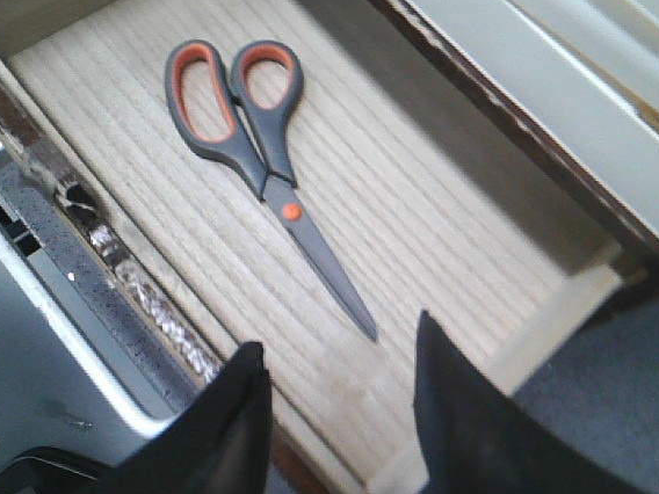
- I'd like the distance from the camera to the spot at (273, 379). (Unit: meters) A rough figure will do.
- Maybe 0.27 meters.
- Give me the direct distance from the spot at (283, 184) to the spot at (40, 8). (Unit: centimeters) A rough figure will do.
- I'd say 16 centimeters.
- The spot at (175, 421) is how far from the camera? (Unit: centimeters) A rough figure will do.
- The spot at (175, 421) sits about 8 centimeters away.
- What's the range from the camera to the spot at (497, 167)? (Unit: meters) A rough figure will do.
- Depth: 0.32 meters.
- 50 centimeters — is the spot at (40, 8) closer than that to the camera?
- yes
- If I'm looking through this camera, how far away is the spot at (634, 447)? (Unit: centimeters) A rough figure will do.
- Roughly 39 centimeters.
